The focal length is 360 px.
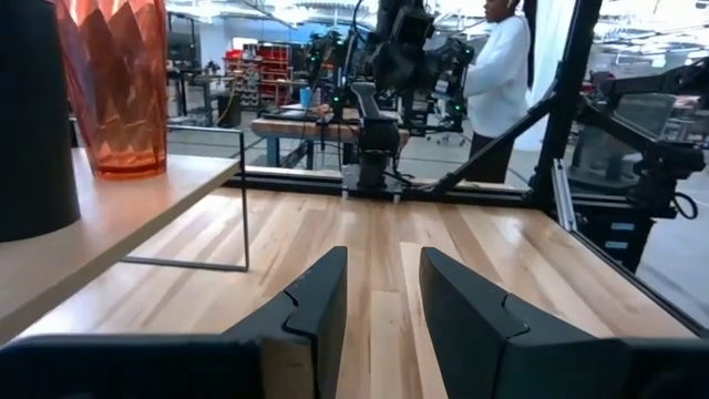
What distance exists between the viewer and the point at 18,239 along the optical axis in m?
0.205

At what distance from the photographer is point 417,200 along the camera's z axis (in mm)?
786

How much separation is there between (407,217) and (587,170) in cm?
246.1

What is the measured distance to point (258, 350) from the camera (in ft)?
0.114

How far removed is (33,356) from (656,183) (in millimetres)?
963

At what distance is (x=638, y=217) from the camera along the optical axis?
0.742 metres

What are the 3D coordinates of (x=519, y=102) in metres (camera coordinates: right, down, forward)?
(0.851, -0.525, 1.876)

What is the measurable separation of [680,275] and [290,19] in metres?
4.474

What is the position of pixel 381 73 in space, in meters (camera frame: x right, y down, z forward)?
(0.038, -0.201, 0.559)

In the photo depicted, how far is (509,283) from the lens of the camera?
476mm

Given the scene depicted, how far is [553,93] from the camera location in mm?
698

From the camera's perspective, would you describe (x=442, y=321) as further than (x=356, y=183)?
No

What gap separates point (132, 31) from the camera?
293mm

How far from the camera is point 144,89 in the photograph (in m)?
0.315

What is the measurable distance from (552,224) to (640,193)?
251 mm

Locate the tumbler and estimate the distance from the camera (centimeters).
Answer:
(111, 82), 29.6 centimeters

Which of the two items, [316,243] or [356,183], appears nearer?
[316,243]

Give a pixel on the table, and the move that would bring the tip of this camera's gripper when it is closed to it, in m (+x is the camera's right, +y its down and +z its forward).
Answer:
(377, 246), offset (0.021, 0.049, 0.449)

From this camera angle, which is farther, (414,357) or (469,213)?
(469,213)
